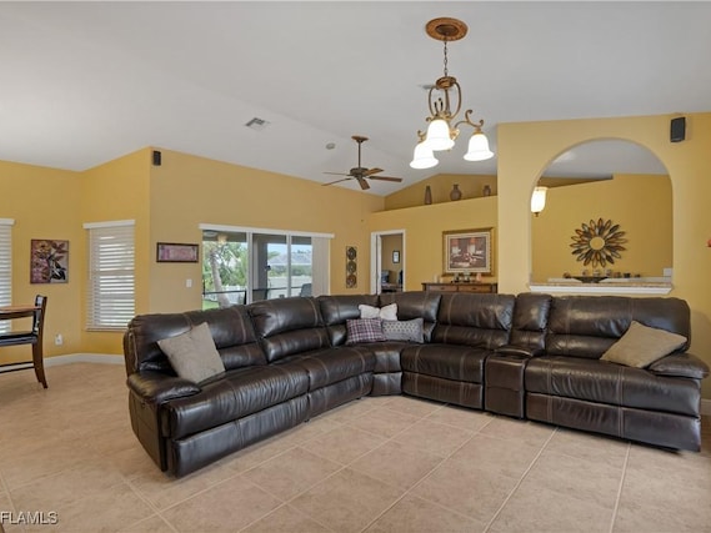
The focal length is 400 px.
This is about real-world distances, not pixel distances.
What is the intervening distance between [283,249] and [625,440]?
5487mm

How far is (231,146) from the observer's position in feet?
18.7

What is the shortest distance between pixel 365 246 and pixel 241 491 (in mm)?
6329

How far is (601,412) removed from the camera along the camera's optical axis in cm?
296

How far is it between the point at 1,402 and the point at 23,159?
3.12 metres

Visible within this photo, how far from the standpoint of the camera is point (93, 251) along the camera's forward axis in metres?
5.98

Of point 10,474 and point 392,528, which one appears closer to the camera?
point 392,528

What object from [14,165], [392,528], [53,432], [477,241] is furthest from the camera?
[477,241]

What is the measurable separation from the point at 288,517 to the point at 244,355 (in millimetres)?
1617

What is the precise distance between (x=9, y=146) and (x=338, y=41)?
4485 millimetres

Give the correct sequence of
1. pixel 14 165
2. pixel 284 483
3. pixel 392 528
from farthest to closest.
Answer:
pixel 14 165 > pixel 284 483 > pixel 392 528

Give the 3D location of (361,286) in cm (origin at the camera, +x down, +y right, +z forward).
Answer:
(41, 14, 825)

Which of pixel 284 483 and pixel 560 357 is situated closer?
pixel 284 483

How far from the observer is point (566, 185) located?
6840 mm

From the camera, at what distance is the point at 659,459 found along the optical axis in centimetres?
266

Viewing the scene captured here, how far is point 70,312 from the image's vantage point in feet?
19.4

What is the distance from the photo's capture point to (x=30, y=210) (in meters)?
5.54

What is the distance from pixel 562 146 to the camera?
4205mm

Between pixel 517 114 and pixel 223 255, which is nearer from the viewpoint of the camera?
pixel 517 114

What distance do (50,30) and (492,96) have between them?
3.77m

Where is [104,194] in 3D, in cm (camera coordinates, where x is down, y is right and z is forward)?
(-103, -356, 580)

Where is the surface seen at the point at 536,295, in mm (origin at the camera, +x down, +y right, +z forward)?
(290, 1842, 3960)

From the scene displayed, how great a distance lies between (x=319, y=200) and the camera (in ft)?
24.6
